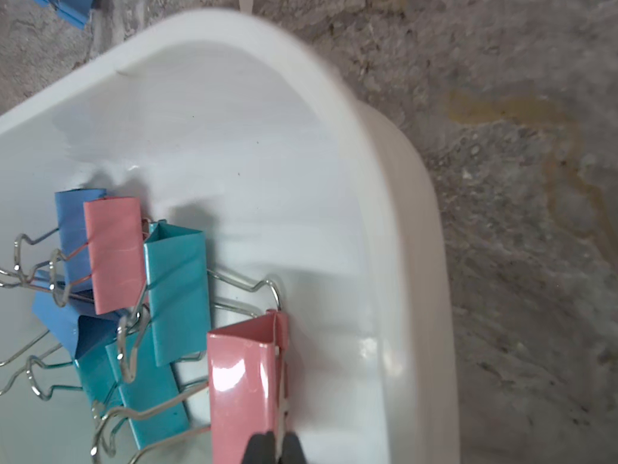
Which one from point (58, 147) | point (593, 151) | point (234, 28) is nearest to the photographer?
point (234, 28)

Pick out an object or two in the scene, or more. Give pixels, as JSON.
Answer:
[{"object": "white storage box", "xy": [409, 244]}, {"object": "pink binder clip", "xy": [242, 399]}]

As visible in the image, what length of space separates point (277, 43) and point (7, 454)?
234 mm

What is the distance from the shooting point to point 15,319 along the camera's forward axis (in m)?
0.212

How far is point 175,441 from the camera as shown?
0.624 feet

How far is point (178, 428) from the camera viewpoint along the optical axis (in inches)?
7.50

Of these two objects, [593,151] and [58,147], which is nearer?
[593,151]

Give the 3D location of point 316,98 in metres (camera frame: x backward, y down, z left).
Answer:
(-0.063, -0.019, -0.001)

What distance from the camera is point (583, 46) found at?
3.88 inches

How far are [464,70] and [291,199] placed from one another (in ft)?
0.221

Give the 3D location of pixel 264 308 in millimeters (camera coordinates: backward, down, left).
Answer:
(-162, 29, 19)

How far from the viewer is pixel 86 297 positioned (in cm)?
20.2

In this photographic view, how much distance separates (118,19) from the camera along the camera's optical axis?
0.643 feet

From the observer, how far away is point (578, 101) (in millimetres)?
100

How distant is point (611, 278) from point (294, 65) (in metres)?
0.090

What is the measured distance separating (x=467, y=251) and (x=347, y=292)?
0.135 ft

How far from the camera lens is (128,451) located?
0.199 m

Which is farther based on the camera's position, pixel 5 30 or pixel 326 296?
pixel 5 30
